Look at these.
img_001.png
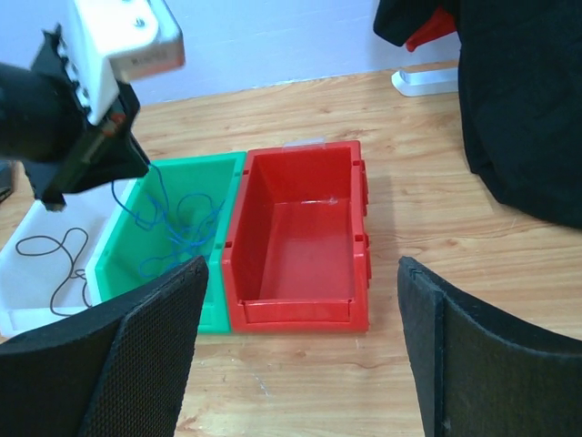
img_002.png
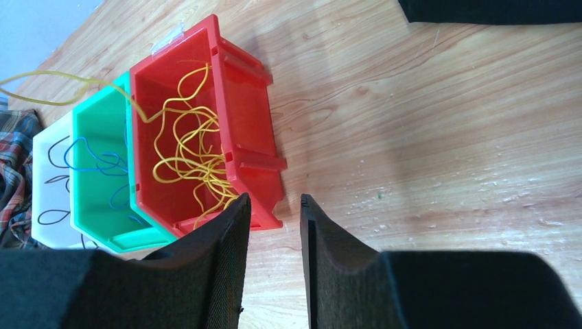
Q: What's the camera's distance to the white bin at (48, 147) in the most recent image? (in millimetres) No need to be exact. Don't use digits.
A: four hundred fourteen millimetres
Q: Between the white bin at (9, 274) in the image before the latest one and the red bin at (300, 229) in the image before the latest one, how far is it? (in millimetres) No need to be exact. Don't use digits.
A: two hundred ninety-five millimetres
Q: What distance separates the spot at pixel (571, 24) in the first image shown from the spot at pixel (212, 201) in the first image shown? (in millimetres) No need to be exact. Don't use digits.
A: three hundred eighty-five millimetres
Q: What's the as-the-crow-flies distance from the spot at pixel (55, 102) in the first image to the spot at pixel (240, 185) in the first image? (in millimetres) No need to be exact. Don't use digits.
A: one hundred seventy-nine millimetres
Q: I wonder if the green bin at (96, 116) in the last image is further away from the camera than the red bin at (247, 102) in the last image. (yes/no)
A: yes
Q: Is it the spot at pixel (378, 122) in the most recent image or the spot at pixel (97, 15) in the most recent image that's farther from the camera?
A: the spot at pixel (97, 15) in the most recent image
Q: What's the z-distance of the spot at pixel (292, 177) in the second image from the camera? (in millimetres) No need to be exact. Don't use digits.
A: two hundred seventy-seven millimetres
